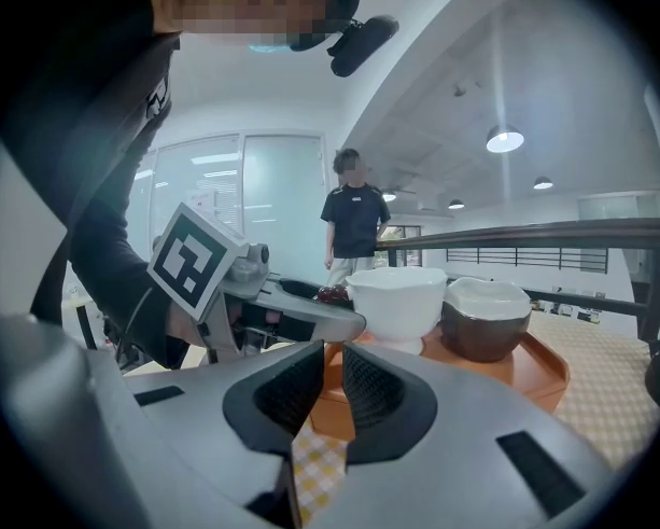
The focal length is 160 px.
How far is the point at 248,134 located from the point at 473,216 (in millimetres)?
6467

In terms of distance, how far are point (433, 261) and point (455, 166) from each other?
357.0 cm

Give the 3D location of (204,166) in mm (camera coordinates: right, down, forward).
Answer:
(-1341, -1035, 1335)

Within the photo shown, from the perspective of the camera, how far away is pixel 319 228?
5.645 feet

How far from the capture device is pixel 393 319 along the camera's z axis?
138 millimetres

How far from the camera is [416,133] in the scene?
2494 mm

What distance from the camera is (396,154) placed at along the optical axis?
131.51 inches

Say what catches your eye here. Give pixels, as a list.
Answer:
- tray (539, 380)

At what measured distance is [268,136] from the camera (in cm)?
148.8

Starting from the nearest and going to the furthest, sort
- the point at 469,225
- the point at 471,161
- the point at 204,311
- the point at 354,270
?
the point at 204,311
the point at 354,270
the point at 471,161
the point at 469,225

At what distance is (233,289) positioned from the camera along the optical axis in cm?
10.9

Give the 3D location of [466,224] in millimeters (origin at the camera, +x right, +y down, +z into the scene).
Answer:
(4769, -1399, 4607)

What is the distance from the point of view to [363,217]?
1.29 metres

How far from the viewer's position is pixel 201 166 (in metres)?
1.33

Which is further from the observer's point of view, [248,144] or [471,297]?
[248,144]

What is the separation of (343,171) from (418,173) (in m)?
4.00

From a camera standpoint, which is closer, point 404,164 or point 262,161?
point 262,161

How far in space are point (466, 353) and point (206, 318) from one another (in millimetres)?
238
